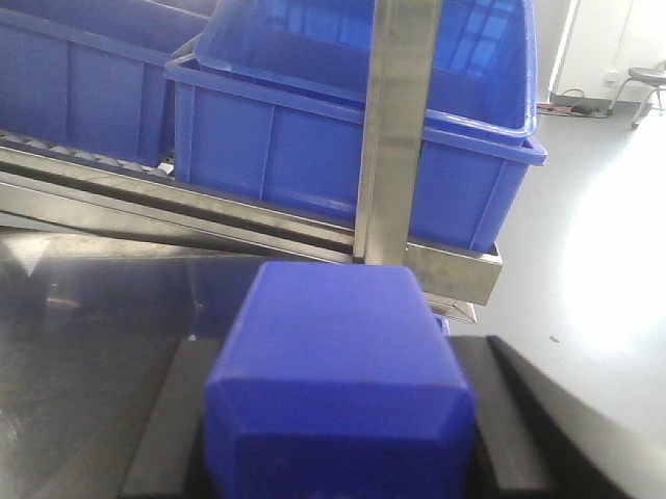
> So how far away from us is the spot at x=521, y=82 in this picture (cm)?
It's roughly 70.1 centimeters from the lens.
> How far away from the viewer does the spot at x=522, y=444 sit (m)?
0.077 meters from the camera.
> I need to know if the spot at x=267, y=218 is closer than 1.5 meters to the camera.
Yes
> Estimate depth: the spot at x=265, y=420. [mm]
About 73 millimeters.
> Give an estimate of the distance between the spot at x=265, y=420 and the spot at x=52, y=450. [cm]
Straight line: 38.5 centimeters.
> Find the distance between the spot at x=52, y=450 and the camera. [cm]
It's about 37.8 centimeters away.
